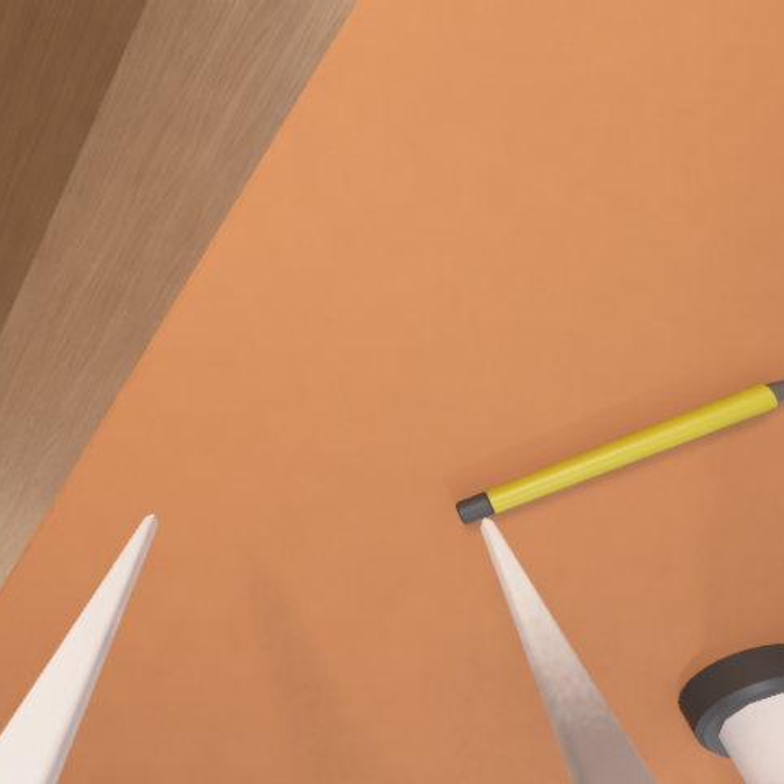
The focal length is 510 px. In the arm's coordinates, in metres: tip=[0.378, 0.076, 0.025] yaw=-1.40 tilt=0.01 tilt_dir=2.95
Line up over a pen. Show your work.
Pen: pixel (634, 446)
Where the gripper would land: (321, 427)
Error right in the picture ≈ 0.126 m
Error up in the picture ≈ 0.000 m
Picture right, in the arm's axes = (cos(yaw), sin(yaw)) = (cos(-1.40), sin(-1.40)) = (0.170, -0.985)
Picture up, in the arm's axes = (-sin(yaw), cos(yaw)) = (0.985, 0.170)
Move = error right * picture right + error up * picture up = 0.126 * (0.170, -0.985) + 0.000 * (0.985, 0.170) = (0.021, -0.124) m
New position = tip + move = (0.378, 0.076) + (0.021, -0.124) = (0.399, -0.048) m
Length of the move = sqrt(0.021^2 + (-0.124)^2) = 0.126 m
Lined up already (within 0.02 m)? 0.126 >= 0.02, so no
